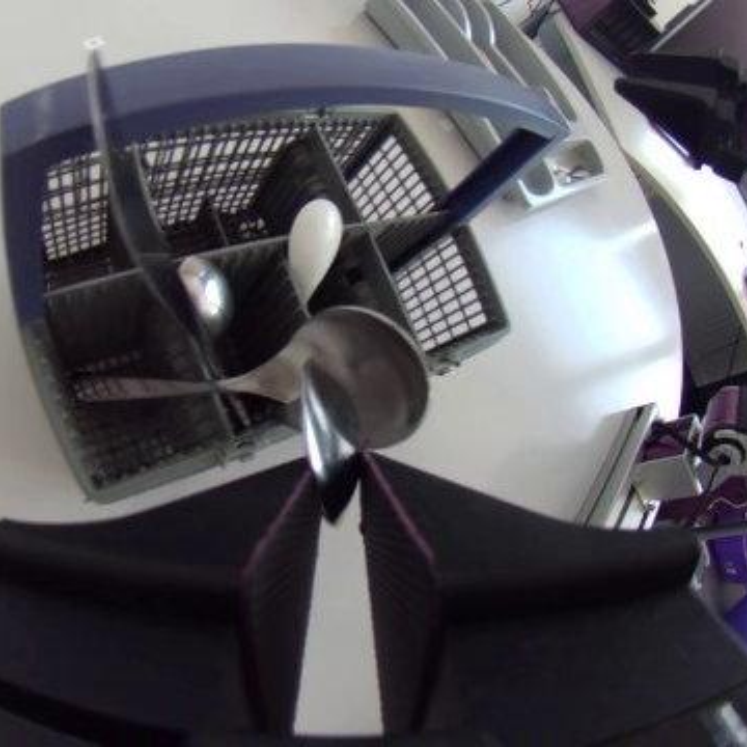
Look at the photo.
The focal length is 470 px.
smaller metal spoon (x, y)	(204, 293)
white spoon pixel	(314, 233)
